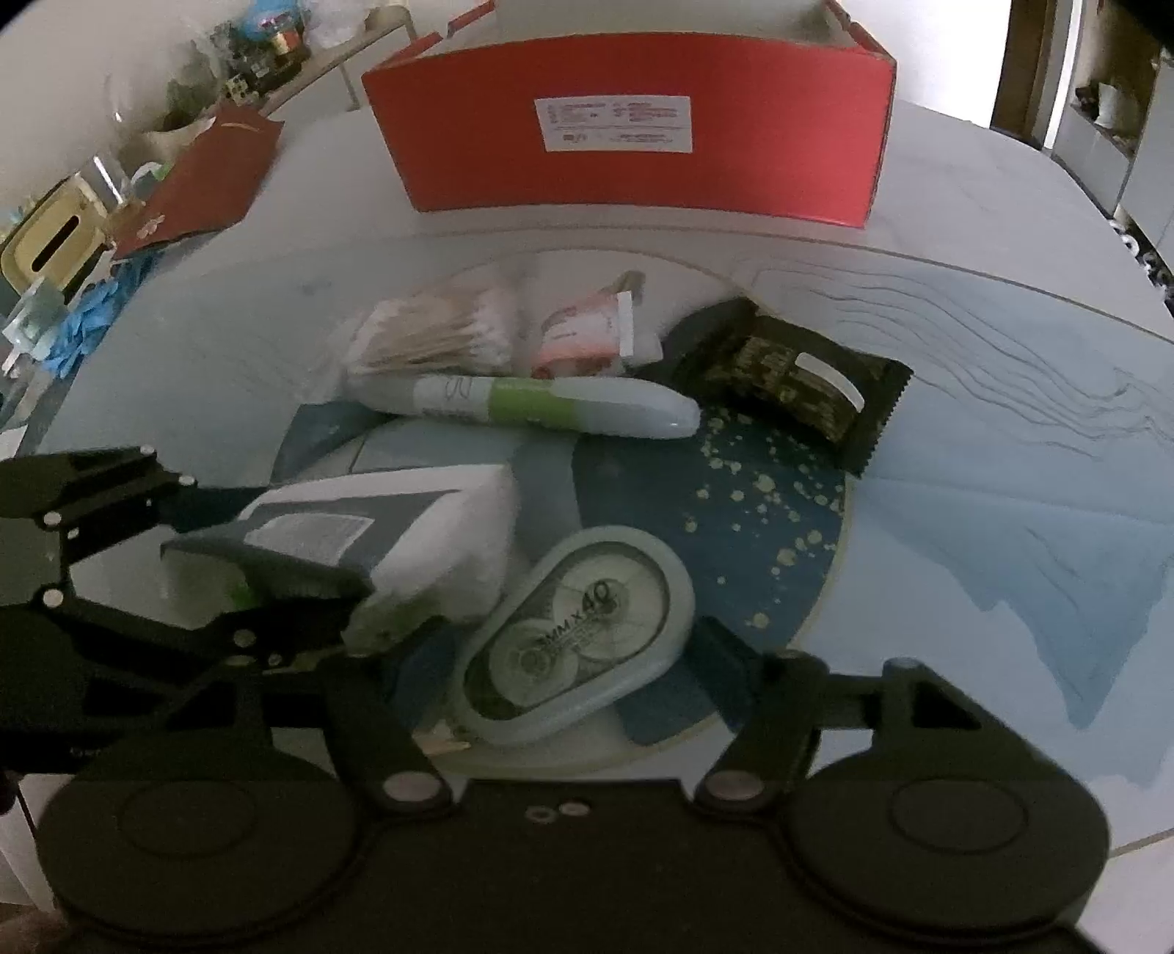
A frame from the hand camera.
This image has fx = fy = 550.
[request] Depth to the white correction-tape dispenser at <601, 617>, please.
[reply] The white correction-tape dispenser at <601, 617> sits about 14.1 centimeters away.
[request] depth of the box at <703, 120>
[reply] The depth is 21.7 centimeters.
